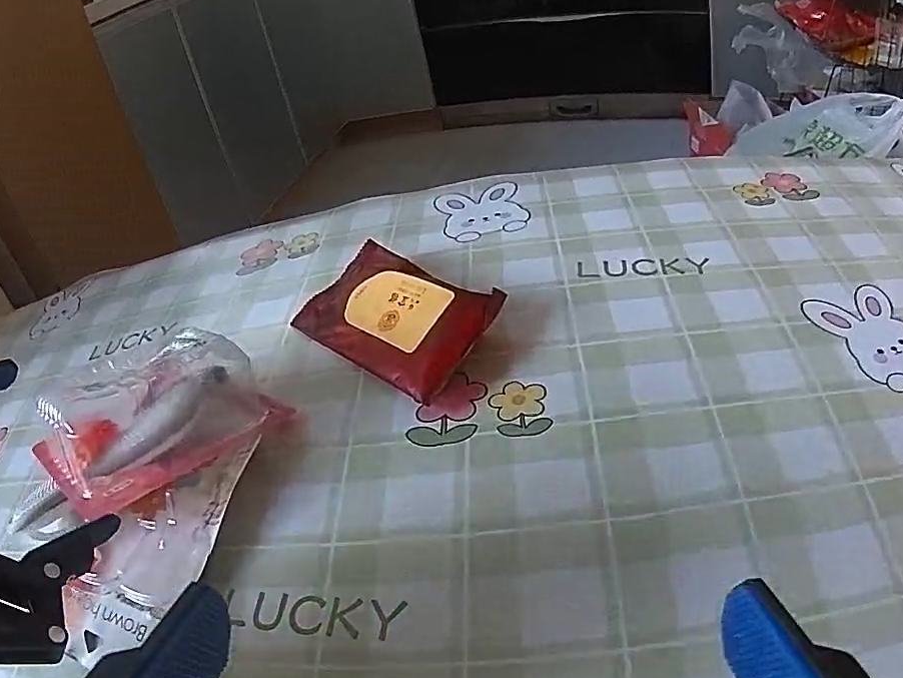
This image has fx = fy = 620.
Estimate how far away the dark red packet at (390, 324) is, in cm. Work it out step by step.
Real size ≈ 7.3 cm
Edges: (364, 368), (423, 269)
Apparent size = √((423 − 364)² + (368 − 269)²) = 115 px
Distance = focal length × real size / apparent size = 620 × 7.3 / 115 = 39.4 cm
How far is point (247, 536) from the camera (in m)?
0.302
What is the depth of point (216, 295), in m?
0.484
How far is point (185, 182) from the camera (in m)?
1.196
